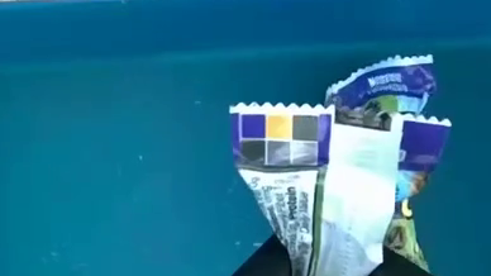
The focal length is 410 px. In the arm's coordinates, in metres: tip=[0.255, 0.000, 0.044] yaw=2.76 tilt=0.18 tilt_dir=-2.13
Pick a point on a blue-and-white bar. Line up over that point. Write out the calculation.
Blue-and-white bar: pixel (343, 212)
Going straight down, the gripper lands at: (314, 242)
Gap right in the image ≈ 0.003 m
Gap up in the image ≈ 0.015 m
Image right, in the arm's axes = (cos(yaw), sin(yaw)) = (cos(2.76), sin(2.76)) = (-0.928, 0.372)
Image up, in the arm's axes = (-sin(yaw), cos(yaw)) = (-0.372, -0.928)
Move = gap right · image right + gap up · image up = 0.003 · (-0.928, 0.372) + 0.015 · (-0.372, -0.928) = (-0.008, -0.013) m
Goal = tip + move = (0.255, 0.000) + (-0.008, -0.013) = (0.247, -0.013) m
Distance to move = √((-0.008)² + (-0.013)²) = 0.015 m
Lined up already (within 0.02 m)? 0.015 < 0.02, so yes
